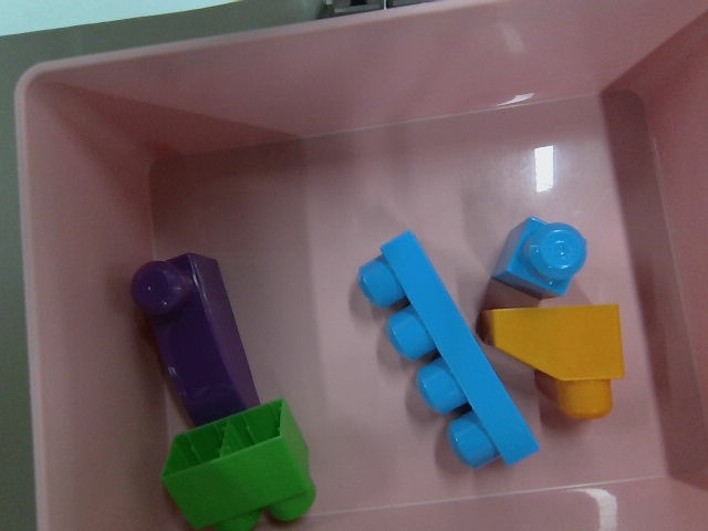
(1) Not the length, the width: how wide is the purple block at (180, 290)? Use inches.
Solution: 1.7in
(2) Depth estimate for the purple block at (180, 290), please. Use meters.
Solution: 0.252m
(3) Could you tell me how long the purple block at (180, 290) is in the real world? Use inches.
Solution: 3.4in
